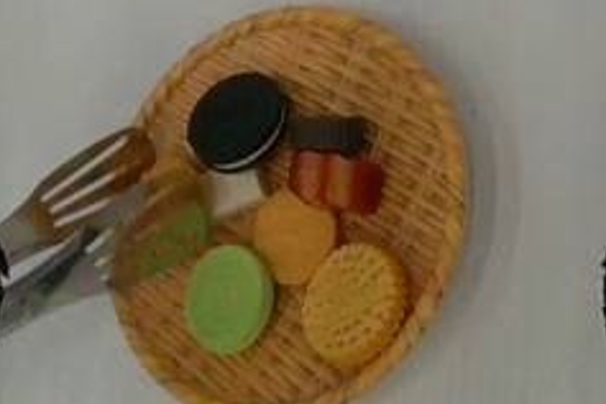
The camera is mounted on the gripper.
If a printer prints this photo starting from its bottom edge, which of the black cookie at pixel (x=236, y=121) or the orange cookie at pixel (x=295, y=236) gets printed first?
the orange cookie
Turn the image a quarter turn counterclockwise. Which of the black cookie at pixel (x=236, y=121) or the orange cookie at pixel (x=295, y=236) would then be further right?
the orange cookie
